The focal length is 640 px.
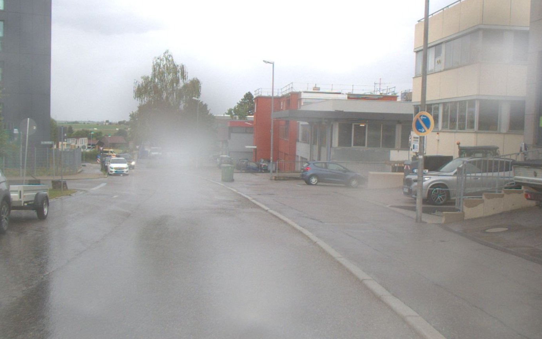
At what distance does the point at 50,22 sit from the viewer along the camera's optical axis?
67559 millimetres

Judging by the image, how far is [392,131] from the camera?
2122 inches

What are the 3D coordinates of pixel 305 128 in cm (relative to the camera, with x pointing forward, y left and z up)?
(6959, -373, 428)

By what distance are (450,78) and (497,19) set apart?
4.51 metres

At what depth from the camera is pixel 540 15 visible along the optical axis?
1004 inches

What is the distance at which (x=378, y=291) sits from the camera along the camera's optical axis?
7.57 meters

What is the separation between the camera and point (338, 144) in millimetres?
53619

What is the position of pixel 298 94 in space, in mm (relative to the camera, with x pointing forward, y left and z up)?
(74853, -3214, 8363)

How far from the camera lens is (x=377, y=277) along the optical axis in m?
8.39

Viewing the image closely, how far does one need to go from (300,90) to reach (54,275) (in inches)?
2641

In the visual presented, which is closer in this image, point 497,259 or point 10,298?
point 10,298

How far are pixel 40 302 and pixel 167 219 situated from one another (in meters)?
10.1

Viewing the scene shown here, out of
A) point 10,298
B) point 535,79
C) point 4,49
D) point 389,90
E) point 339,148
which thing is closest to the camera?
point 10,298

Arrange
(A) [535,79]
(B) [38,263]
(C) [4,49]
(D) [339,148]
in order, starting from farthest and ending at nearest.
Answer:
(C) [4,49], (D) [339,148], (A) [535,79], (B) [38,263]

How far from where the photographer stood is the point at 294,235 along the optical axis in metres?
13.3

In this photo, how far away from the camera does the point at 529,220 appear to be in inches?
570

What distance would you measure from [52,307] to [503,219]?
11.3 meters

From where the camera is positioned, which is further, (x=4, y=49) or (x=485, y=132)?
(x=4, y=49)

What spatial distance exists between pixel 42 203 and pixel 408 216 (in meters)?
9.89

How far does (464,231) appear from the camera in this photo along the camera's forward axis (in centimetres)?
1588

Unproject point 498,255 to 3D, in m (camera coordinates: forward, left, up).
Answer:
(10.72, -3.79, -1.37)

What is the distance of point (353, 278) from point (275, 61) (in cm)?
3792

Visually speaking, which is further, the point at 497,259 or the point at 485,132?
the point at 485,132
